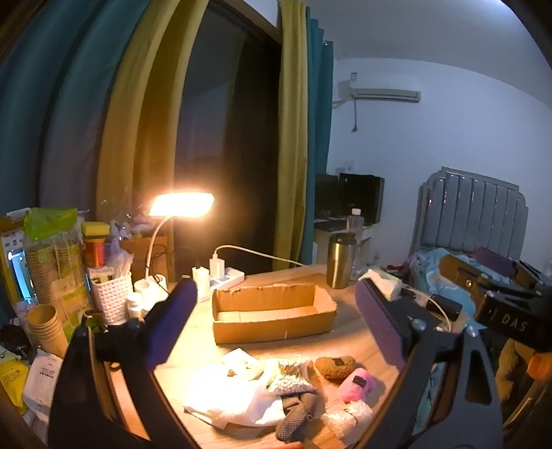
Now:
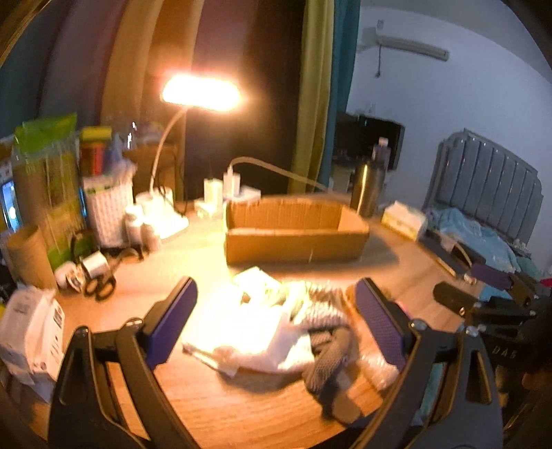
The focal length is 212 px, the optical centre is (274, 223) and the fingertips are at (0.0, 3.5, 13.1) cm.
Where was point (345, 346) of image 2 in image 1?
[308, 407]
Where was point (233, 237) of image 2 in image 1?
[218, 324]
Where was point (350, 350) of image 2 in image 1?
[313, 409]
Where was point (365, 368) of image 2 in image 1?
[327, 422]
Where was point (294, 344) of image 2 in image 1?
[269, 406]
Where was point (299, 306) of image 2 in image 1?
[273, 378]
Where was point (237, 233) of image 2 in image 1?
[221, 321]
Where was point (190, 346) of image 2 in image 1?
[189, 408]
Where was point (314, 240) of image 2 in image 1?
[287, 322]
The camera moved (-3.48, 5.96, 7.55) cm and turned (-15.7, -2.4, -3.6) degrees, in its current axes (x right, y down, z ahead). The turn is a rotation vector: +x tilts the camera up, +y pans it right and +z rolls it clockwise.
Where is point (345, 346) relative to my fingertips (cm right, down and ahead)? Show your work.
Same point in image 1: (308, 407)
Lens distortion: too large to triangulate
Estimated depth ≈ 19.8 cm
Right of the camera ≈ 7.9 cm
Down from the camera ≈ 13.8 cm
From the fingertips = (right, down, depth) − fingertips = (7.9, 13.8, 19.8) − (0.0, 3.5, 13.1) = (7.9, 10.3, 6.7) cm
Between the fingers? no
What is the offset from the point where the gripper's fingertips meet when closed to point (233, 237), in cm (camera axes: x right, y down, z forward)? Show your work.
Same point in image 1: (218, 324)
Lens distortion: too large to triangulate
Estimated depth ≈ 31.6 cm
Right of the camera = (x − centre x) × depth ÷ focal length = (233 − 274) × 31.6 ÷ 212 = -6.1 cm
Down from the camera = (y − centre y) × depth ÷ focal length = (237 − 223) × 31.6 ÷ 212 = 2.1 cm
From the fingertips = (right, down, depth) − fingertips = (-6.1, 2.1, 31.6) − (0.0, 3.5, 13.1) = (-6.1, -1.4, 18.5) cm
Between the fingers? no
